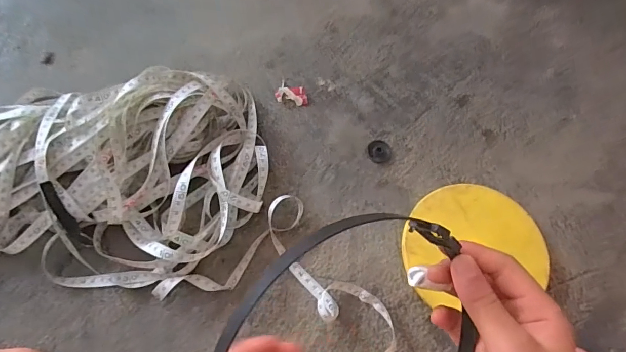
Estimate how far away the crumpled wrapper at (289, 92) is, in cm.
48.1
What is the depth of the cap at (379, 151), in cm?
45.6
